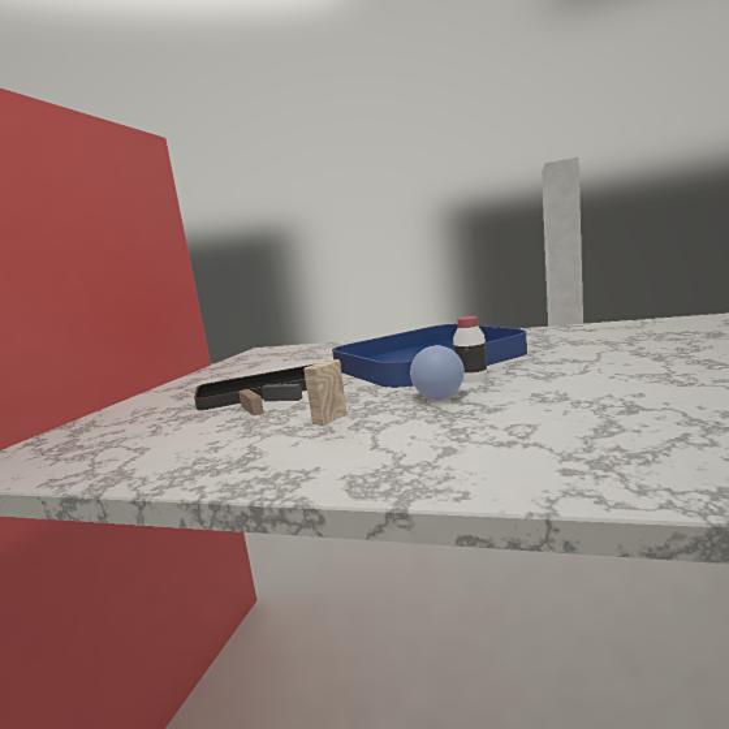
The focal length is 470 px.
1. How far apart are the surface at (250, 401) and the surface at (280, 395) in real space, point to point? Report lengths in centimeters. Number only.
6.9
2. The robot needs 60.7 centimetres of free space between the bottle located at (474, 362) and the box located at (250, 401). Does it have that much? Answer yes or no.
No
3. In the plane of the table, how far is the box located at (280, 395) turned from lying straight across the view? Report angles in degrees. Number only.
21
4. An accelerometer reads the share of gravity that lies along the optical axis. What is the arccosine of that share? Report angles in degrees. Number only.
78
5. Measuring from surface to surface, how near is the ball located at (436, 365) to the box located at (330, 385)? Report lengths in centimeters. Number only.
9.4
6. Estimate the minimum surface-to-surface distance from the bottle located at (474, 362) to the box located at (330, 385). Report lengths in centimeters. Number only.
19.5
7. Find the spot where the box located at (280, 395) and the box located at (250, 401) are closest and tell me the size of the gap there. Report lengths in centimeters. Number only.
2.1
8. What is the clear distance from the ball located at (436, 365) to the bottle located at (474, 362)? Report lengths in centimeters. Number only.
4.3
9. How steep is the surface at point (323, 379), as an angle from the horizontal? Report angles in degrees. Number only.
89
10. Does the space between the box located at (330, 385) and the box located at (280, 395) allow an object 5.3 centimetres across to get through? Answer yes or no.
Yes
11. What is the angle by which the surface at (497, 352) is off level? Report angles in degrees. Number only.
90
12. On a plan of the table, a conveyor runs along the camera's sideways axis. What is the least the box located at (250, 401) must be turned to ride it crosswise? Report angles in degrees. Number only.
28
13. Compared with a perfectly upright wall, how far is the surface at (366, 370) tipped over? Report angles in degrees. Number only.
0
